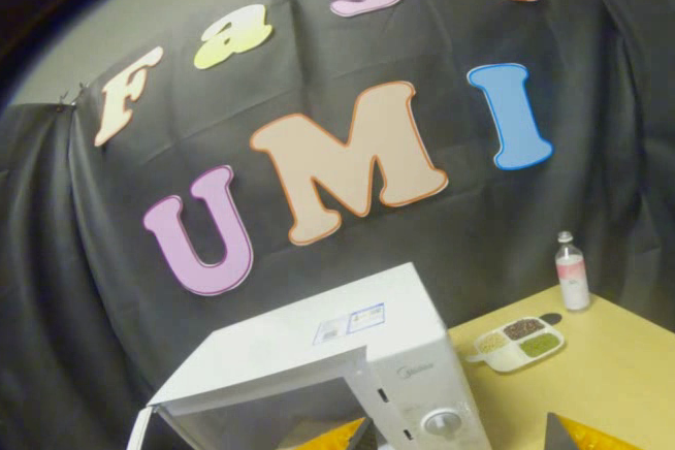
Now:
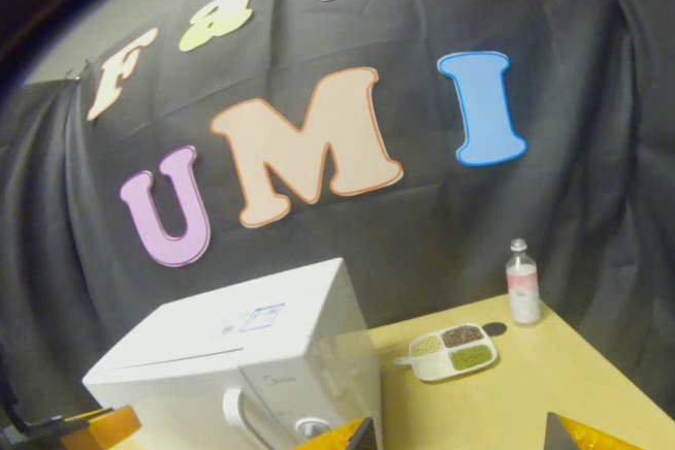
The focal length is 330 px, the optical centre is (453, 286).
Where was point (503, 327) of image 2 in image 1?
[558, 316]
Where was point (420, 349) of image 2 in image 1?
[487, 346]
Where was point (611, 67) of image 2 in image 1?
[611, 71]
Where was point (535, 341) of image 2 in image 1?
[592, 324]
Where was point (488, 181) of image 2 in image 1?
[523, 183]
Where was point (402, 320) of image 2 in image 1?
[465, 321]
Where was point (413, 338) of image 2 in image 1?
[477, 337]
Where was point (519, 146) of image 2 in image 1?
[547, 148]
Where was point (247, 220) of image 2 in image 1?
[297, 238]
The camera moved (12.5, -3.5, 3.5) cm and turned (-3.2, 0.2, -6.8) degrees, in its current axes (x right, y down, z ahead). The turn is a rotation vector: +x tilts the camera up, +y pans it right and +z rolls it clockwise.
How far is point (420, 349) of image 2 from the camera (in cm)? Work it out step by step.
Match in image 1: (487, 346)
Lens distortion: too large to triangulate
Estimated depth: about 66.2 cm
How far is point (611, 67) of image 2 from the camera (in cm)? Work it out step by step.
Match in image 1: (611, 71)
Lens distortion: too large to triangulate
Estimated depth: about 59.5 cm
